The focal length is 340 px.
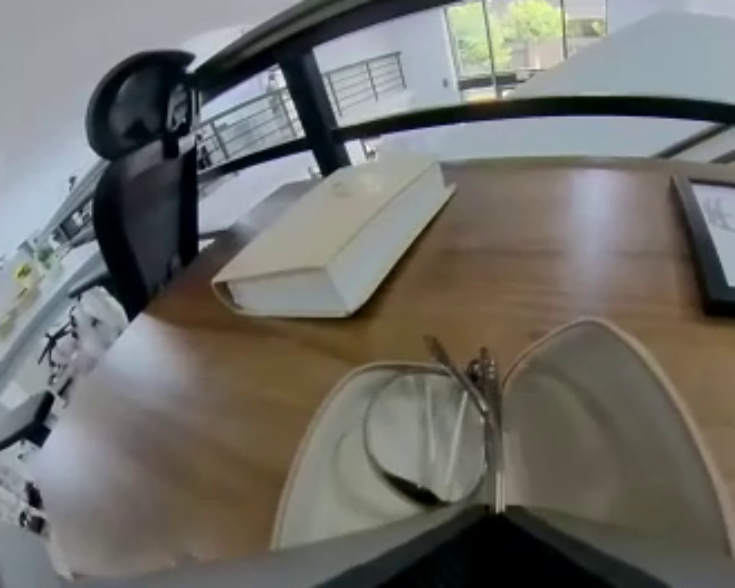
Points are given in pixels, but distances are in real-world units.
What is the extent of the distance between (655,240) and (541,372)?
0.530 ft

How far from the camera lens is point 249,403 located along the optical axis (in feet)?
0.795

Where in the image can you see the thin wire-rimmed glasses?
(481, 374)

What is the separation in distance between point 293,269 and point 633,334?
229 millimetres

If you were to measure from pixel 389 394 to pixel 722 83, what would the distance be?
6.634ft

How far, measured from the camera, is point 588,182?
29.5cm

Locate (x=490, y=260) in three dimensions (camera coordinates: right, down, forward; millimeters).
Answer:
(92, -28, 251)

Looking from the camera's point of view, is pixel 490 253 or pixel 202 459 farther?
pixel 490 253

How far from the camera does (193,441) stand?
239 millimetres

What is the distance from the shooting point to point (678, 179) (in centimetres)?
22.3

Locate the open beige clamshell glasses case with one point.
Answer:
[648,421]

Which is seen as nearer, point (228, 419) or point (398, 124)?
point (228, 419)

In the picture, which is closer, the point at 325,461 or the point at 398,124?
the point at 325,461

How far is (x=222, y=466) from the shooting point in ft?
0.687

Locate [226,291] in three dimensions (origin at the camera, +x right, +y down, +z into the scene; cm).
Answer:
(-13.2, -0.4, 33.5)

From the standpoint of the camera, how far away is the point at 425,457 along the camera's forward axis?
148 millimetres

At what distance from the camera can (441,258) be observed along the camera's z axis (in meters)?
0.279

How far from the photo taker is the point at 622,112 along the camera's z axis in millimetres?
345

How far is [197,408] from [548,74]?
1.960m
